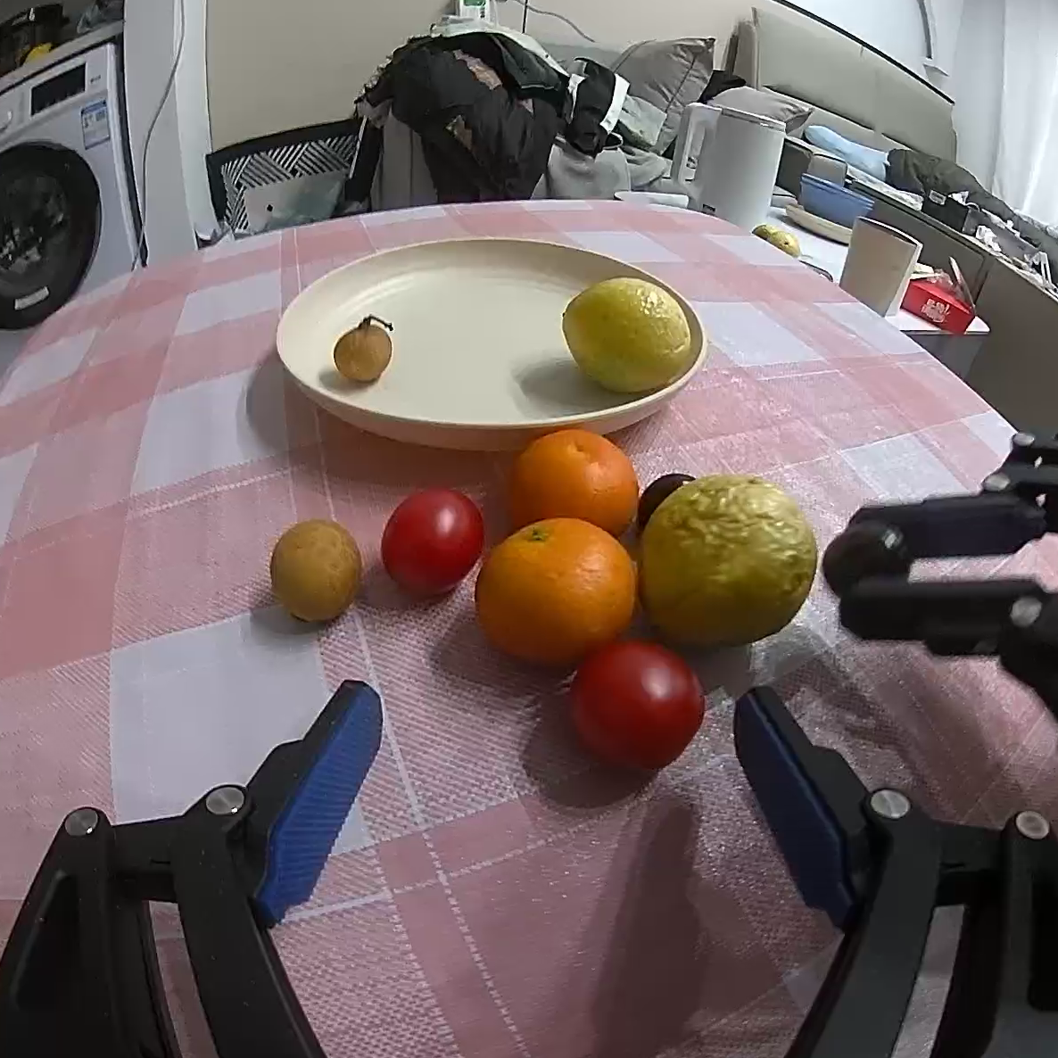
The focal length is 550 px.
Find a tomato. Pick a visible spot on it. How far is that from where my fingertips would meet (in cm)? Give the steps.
Where the fingertips would meet: at (553, 687), depth: about 13.1 cm
Tomato: at (637, 701), depth: about 13.3 cm
Ahead = object depth - fingertip depth = 13.3 - 13.1 = 0.2 cm
Right of the fingertips: about 2.1 cm
Down from the fingertips: about 0.5 cm
Straight-line distance = sqrt(ahead^2 + right^2 + down^2) = sqrt(0.2^2 + 2.1^2 + 0.5^2) = 2.2 cm
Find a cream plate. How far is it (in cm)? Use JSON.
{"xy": [483, 371], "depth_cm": 27.6}
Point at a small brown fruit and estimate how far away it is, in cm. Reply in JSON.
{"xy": [364, 351], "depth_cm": 24.4}
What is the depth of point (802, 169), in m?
1.45
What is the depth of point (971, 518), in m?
0.13
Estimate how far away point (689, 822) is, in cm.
13.9
